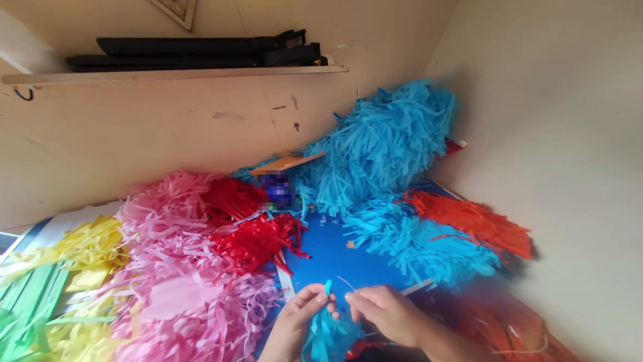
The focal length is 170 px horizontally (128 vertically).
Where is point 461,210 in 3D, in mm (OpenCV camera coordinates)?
(418, 117, 481)

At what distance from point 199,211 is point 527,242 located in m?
0.882

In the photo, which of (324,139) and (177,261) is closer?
(177,261)

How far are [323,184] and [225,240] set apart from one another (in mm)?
302

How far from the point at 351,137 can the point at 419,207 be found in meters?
0.328

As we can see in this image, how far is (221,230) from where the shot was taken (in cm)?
47.3

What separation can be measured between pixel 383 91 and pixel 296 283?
70.0 cm

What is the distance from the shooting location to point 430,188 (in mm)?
589

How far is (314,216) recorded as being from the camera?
0.504 metres

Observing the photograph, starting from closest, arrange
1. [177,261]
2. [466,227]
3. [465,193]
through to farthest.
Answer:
[177,261] → [466,227] → [465,193]

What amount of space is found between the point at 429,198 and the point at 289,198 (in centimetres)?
44.4

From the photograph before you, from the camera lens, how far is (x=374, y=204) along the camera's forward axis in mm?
498

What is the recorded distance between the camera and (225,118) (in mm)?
462

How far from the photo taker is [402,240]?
0.424 m

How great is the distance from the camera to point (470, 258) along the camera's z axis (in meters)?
0.381

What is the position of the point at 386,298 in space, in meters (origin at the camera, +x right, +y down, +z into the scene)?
(0.092, 0.221, 0.227)

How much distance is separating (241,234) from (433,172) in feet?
2.156

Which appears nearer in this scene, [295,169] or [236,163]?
[295,169]

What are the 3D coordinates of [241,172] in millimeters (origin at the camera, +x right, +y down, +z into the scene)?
(-282, -40, 618)

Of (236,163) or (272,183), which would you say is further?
(236,163)

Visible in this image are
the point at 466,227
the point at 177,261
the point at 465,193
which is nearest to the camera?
the point at 177,261

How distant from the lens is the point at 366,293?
0.238 m

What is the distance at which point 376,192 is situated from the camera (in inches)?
19.97
